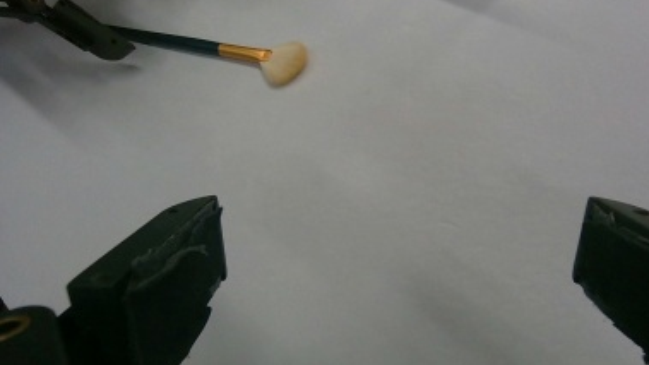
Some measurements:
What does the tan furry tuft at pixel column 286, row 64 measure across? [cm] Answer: ~3.0 centimetres
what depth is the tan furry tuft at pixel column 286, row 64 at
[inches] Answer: ~8.6 inches
